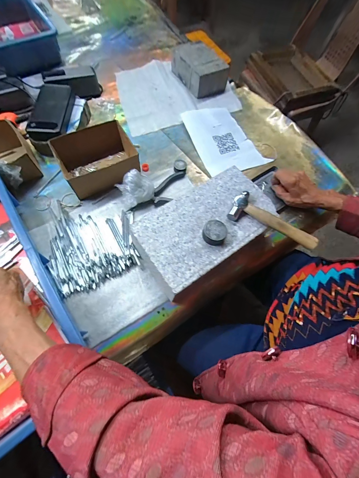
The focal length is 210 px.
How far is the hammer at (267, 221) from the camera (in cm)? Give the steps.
Opposite edges: (231, 208), (318, 241)
Real size parallel to the image plane ≈ 15.8 cm
Size in the image = √((318 − 231)² + (241 − 208)²) = 93 px
Distance = focal length × real size / size in the image = 210 × 15.8 / 93 = 35.7 cm
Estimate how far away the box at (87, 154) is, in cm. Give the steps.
Opposite edges: (62, 172), (131, 141)
Real size parallel to the image plane ≈ 16.5 cm
Size in the image = √((131 − 62)² + (172 − 141)²) = 76 px
Distance = focal length × real size / size in the image = 210 × 16.5 / 76 = 45.6 cm
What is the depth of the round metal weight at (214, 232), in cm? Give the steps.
Opposite edges: (214, 219), (214, 246)
Real size parallel to the image plane ≈ 4.4 cm
Size in the image = 246 − 219 = 27 px
Distance = focal length × real size / size in the image = 210 × 4.4 / 27 = 34.2 cm
